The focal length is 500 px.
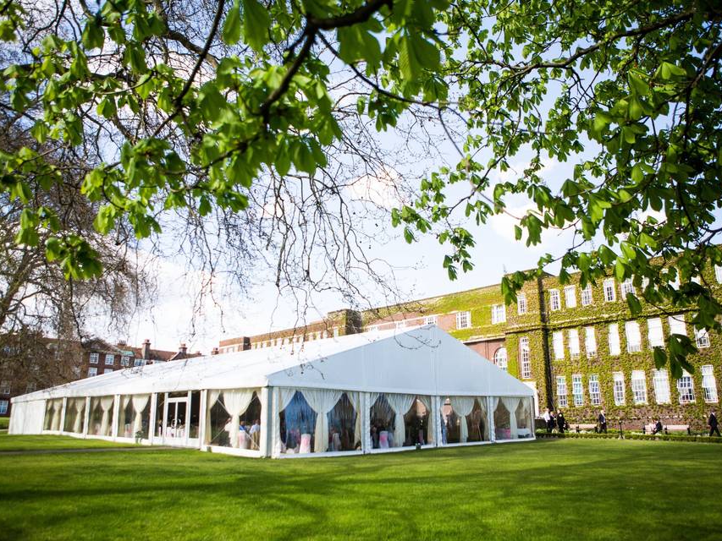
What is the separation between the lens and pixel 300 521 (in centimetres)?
652

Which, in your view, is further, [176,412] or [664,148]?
[176,412]

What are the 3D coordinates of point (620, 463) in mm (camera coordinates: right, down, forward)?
(6790, 5052, 12890)

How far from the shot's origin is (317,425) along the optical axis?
51.4ft

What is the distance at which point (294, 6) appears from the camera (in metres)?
3.40

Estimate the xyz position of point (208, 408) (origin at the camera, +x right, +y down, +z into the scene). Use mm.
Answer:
(-5003, 4557, 16633)

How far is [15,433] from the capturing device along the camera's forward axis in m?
29.9

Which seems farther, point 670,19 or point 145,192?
point 670,19

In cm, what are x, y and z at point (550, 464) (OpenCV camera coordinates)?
(490, 501, 1279)

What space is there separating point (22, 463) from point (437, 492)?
9.75 metres

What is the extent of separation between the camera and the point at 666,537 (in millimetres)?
5713

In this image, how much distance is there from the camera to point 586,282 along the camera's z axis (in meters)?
4.51

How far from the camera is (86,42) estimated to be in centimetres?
321

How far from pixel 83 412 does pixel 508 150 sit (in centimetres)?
2474

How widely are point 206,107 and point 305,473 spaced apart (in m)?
10.0

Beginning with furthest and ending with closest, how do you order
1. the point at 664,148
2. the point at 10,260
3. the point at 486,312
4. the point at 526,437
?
the point at 486,312 > the point at 526,437 > the point at 10,260 > the point at 664,148

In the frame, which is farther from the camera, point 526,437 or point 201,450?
point 526,437

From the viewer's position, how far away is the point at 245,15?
2.06m

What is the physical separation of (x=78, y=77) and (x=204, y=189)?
4.00 feet

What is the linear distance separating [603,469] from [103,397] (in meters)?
20.2

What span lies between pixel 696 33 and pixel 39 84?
21.7 ft

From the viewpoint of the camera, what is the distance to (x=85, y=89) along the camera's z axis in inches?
139

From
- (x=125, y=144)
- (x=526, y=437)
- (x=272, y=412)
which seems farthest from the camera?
(x=526, y=437)
